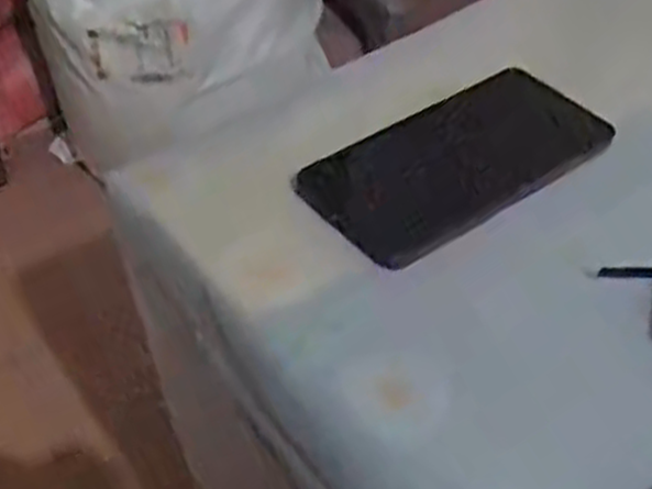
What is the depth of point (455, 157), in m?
0.457
